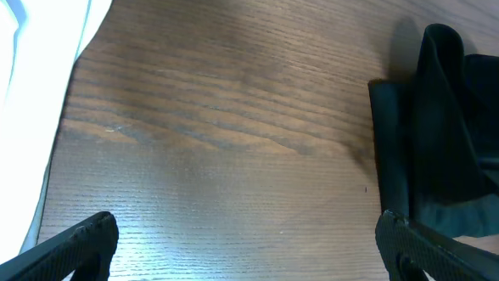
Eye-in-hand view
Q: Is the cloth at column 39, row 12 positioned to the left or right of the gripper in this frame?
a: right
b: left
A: b
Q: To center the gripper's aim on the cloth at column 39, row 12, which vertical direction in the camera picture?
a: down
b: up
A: b
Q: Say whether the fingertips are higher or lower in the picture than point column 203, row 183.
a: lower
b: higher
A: a
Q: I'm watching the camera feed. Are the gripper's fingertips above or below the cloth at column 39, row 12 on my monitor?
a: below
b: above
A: a
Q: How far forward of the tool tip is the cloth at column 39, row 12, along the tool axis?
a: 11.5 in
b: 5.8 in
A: b
